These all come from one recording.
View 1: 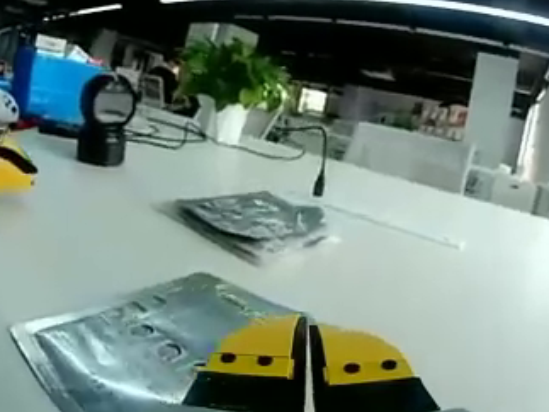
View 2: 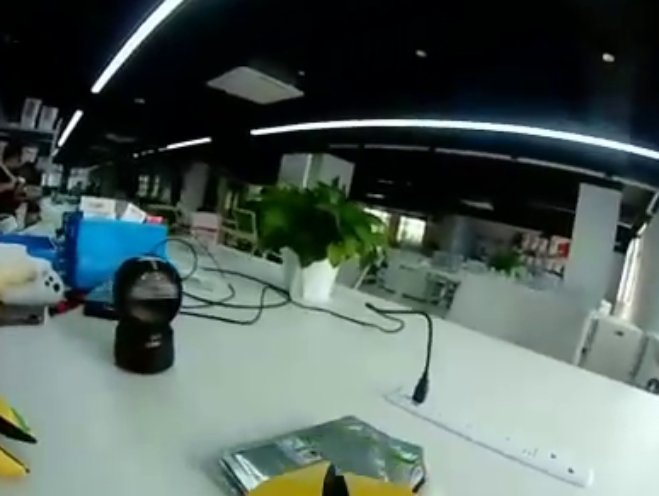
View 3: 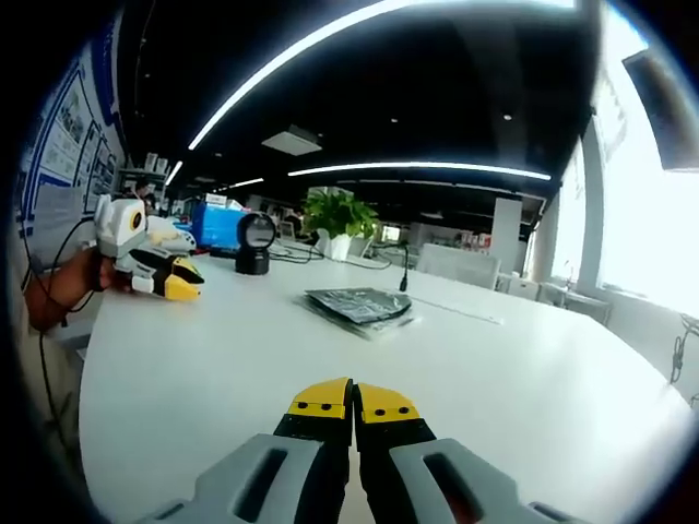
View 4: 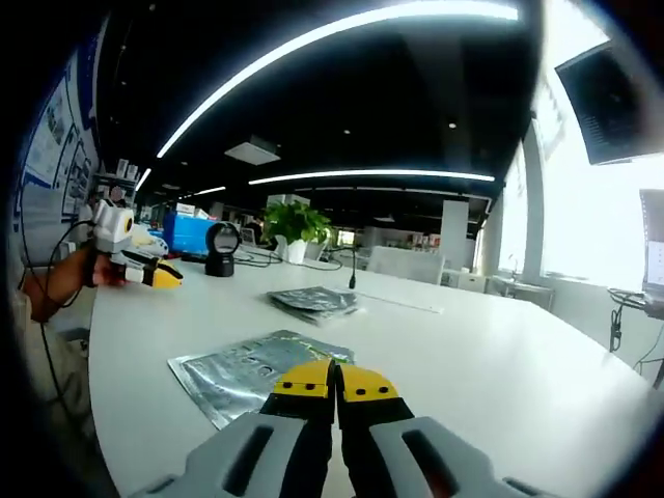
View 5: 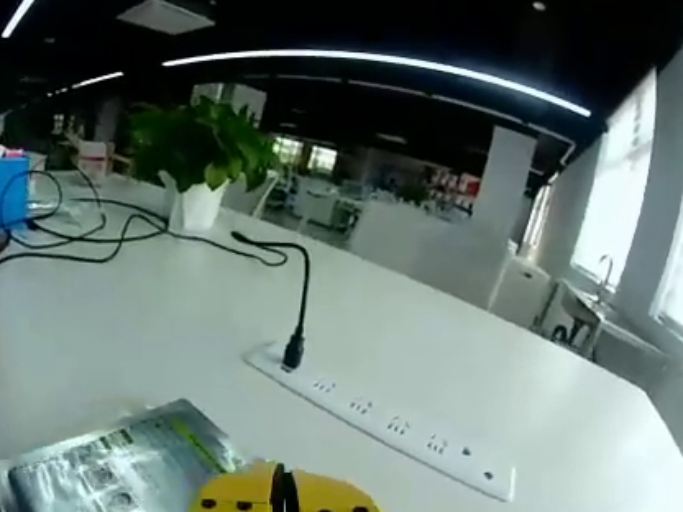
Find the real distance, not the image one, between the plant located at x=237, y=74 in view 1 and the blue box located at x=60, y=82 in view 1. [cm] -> 48.7 cm
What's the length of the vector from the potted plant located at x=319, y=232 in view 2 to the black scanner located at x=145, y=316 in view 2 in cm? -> 54.9 cm
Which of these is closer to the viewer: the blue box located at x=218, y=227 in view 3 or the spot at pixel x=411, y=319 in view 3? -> The spot at pixel x=411, y=319 in view 3
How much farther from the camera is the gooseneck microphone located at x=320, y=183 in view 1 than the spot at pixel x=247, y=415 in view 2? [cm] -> 26.4 cm
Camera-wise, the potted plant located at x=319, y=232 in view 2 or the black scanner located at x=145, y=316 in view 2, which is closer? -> The black scanner
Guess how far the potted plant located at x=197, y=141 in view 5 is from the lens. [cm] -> 65.0 cm
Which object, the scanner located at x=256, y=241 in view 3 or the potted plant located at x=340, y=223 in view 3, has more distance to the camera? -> The potted plant
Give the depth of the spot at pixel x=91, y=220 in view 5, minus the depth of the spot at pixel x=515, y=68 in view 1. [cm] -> -344.8 cm
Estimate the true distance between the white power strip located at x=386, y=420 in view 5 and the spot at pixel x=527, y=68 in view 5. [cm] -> 367.9 cm
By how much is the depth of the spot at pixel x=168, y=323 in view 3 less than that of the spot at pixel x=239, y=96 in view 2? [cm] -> 422.0 cm
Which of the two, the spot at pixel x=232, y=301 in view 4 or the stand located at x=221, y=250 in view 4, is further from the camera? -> The stand located at x=221, y=250 in view 4
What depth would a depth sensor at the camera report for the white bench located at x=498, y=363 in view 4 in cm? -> 20.1 cm
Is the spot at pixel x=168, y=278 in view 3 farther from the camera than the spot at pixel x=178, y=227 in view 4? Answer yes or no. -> No
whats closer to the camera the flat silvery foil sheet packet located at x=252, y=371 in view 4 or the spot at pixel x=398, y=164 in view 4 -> The flat silvery foil sheet packet located at x=252, y=371 in view 4
